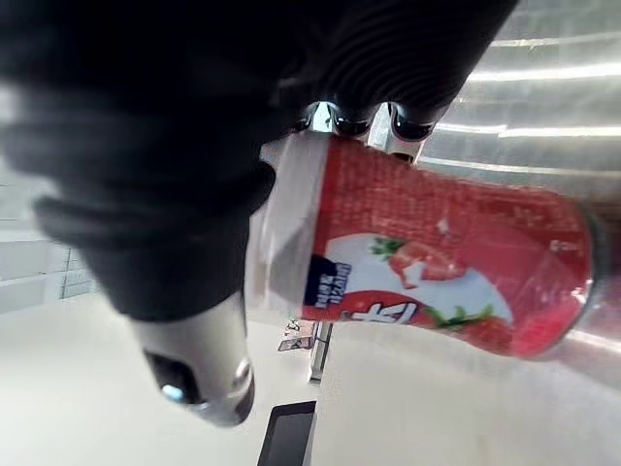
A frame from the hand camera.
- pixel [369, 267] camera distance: 80mm.
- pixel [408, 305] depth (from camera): 85mm.
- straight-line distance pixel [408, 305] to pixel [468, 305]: 16mm.
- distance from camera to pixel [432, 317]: 87mm.
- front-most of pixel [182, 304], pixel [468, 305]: Pixel [182, 304].
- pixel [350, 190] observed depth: 82mm.
